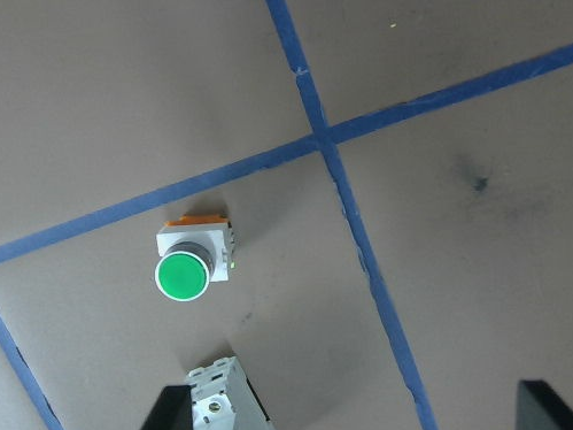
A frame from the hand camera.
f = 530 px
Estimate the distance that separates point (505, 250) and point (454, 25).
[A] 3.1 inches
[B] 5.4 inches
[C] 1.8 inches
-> B
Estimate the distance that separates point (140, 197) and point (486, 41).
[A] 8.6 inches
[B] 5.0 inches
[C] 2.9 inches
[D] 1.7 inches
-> A
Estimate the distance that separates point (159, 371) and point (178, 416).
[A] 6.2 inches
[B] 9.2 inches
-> B
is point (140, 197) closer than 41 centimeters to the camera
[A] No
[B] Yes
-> B
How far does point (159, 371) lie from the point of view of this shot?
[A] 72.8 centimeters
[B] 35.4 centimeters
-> B
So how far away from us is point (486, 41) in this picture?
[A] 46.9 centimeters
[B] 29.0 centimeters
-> B
